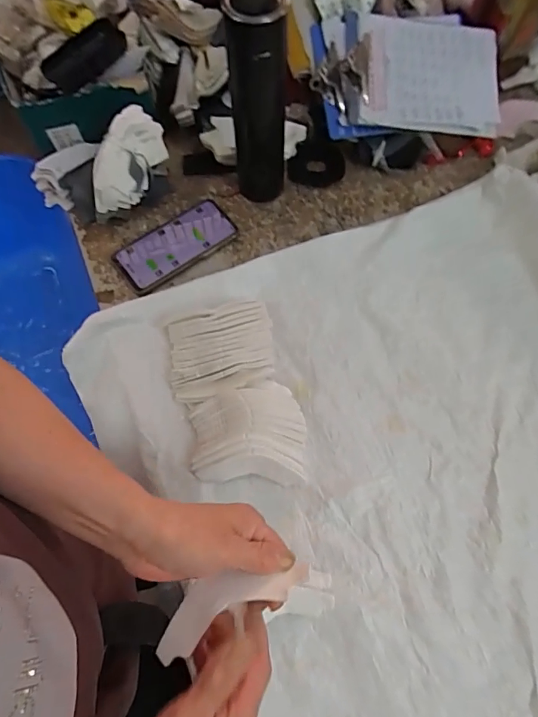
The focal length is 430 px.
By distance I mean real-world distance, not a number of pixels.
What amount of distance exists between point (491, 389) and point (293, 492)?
0.268 m

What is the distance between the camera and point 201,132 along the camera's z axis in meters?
0.655

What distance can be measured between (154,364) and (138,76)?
381 mm

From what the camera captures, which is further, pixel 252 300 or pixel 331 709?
pixel 252 300

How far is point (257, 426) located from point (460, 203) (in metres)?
0.420

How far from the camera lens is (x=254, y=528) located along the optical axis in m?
0.292

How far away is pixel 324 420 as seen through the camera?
49.4 centimetres

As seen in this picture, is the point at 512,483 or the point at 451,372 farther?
the point at 451,372

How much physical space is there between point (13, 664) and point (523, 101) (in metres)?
0.905

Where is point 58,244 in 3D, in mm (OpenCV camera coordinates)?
(-407, -217, 863)

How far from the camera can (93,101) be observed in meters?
0.588

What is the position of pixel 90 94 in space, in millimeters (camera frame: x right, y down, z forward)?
(-231, -340, 593)

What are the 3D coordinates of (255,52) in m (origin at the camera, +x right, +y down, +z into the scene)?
(-0.013, -0.301, 0.452)

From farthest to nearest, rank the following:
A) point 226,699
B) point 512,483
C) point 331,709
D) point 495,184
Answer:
point 495,184 → point 512,483 → point 331,709 → point 226,699

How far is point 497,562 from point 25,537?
0.440m

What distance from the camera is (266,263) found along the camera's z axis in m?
0.566

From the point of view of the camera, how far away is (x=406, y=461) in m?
0.476

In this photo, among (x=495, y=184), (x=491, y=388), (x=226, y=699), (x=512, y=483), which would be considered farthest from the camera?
(x=495, y=184)

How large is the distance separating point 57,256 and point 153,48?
41.0 centimetres

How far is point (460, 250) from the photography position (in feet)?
1.911

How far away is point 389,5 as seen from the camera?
0.650m

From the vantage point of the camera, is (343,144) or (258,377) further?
(343,144)

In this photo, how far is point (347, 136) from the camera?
636 mm
